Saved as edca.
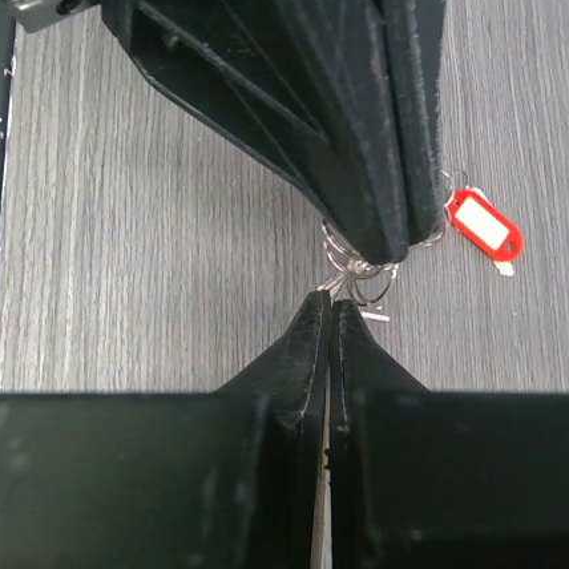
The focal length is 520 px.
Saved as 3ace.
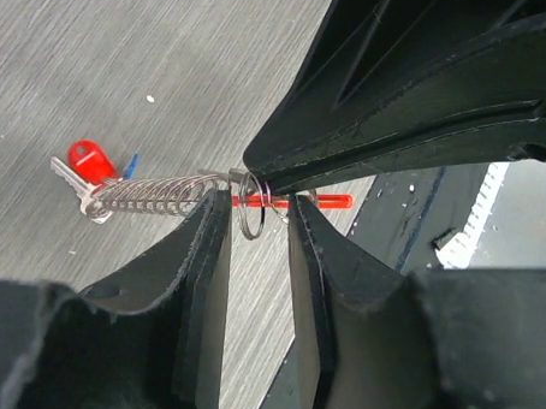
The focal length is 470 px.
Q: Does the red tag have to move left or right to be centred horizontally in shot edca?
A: Left.
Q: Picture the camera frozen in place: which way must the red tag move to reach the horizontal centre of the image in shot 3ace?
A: Right.
